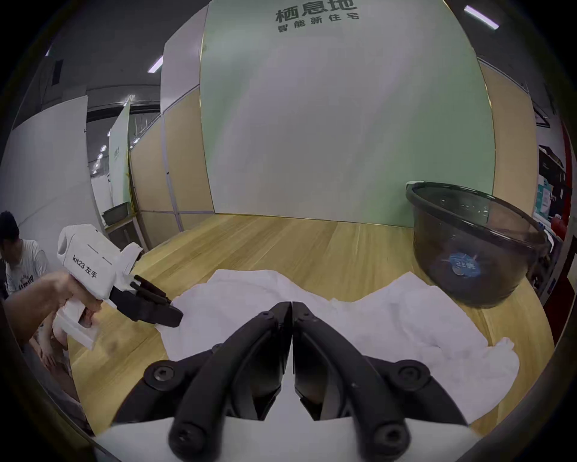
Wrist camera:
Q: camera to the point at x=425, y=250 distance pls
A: 25.9 cm.
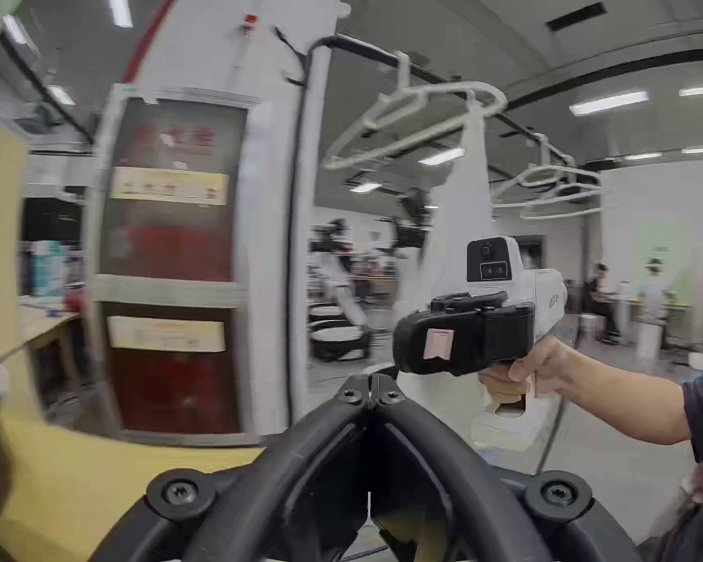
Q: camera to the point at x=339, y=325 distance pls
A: 298.5 cm.
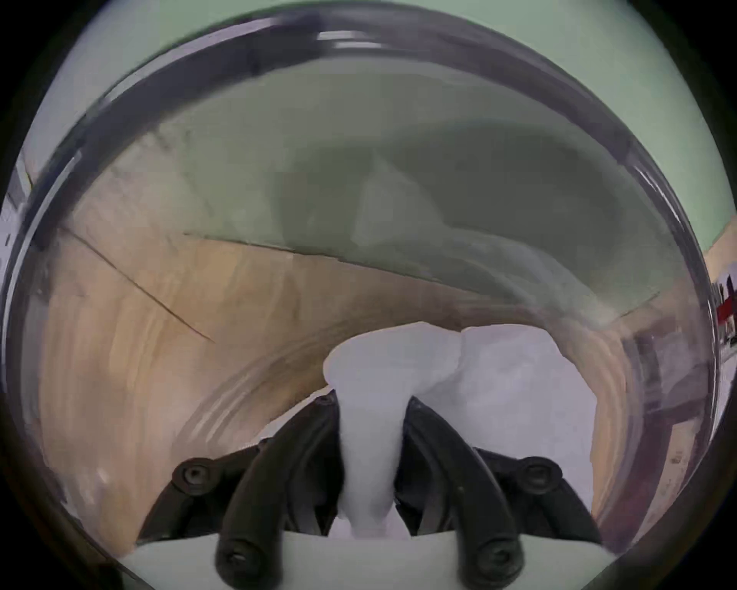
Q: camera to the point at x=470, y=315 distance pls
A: 16.8 cm.
